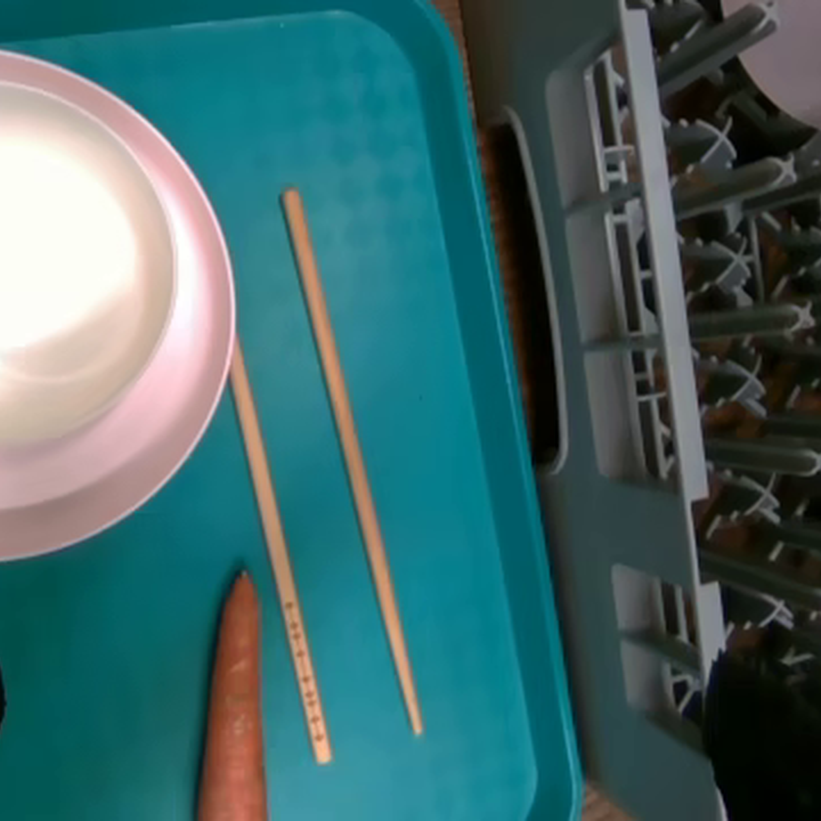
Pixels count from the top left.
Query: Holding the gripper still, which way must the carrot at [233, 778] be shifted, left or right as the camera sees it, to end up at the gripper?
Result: Right.
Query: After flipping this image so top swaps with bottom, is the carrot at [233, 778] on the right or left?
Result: Left.
